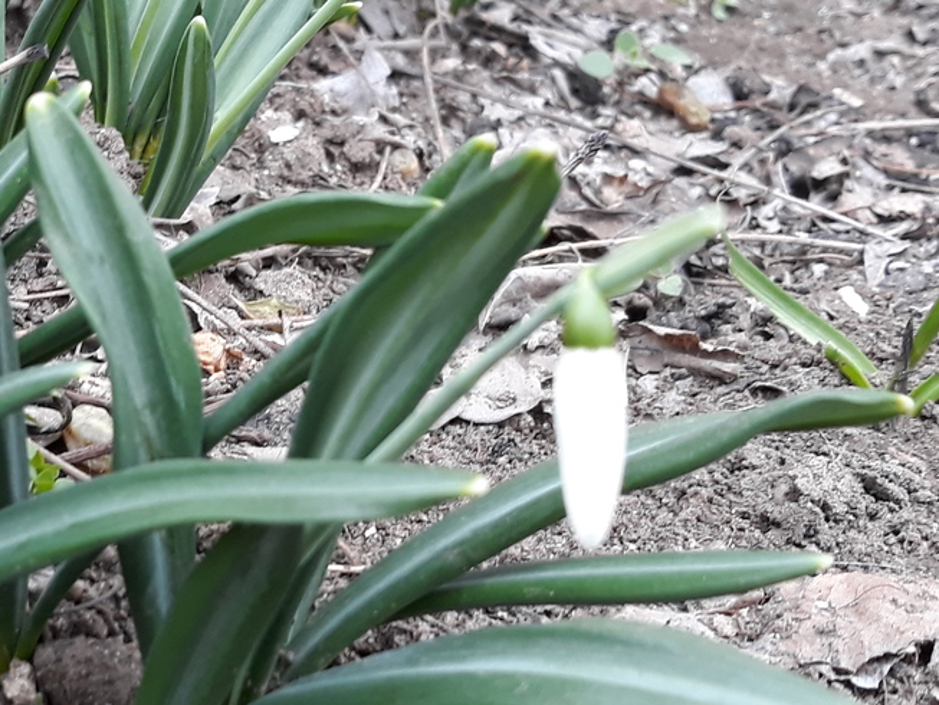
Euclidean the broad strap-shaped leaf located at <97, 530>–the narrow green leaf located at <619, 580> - 2.8 in.
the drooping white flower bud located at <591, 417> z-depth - 9.4 in.
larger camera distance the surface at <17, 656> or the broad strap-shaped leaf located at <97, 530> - The surface at <17, 656>.
